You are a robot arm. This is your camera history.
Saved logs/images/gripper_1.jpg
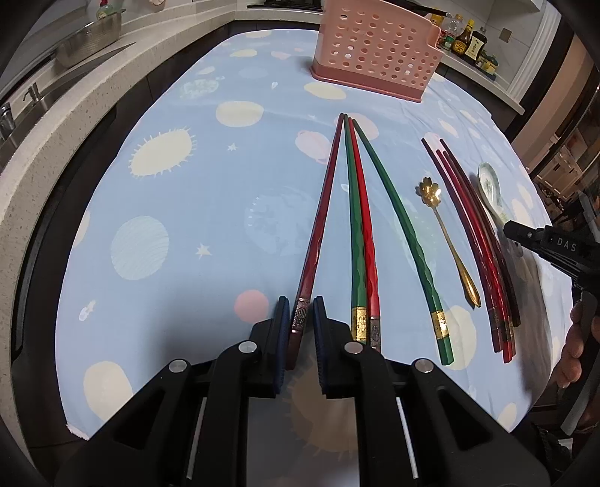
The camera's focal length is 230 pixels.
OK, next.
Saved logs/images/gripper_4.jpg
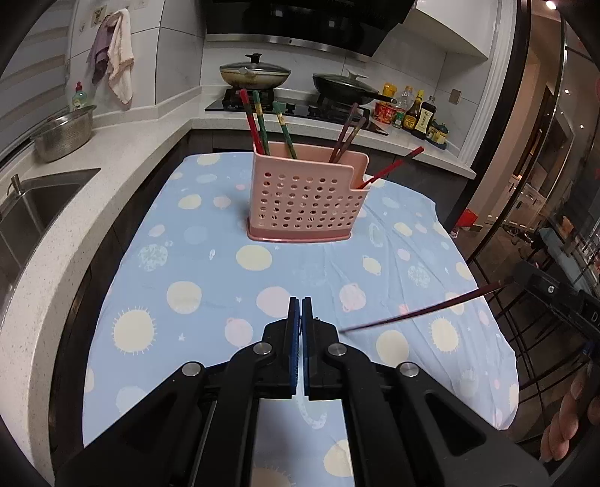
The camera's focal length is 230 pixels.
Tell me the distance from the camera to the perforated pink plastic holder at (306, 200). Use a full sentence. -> The perforated pink plastic holder at (306, 200) lies at roughly 33.0 cm from the camera.
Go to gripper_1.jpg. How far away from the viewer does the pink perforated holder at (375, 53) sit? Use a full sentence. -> The camera is separated from the pink perforated holder at (375, 53) by 21.8 cm.
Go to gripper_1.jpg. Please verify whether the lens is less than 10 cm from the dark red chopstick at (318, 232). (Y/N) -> N
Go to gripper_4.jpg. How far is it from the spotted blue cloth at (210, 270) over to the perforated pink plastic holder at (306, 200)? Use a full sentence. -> A string stretched from the spotted blue cloth at (210, 270) to the perforated pink plastic holder at (306, 200) would measure 16.9 cm.
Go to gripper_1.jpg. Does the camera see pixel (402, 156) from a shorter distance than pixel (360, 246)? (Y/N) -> N
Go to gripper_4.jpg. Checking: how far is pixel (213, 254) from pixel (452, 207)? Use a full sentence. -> The distance separating pixel (213, 254) and pixel (452, 207) is roughly 125.5 cm.
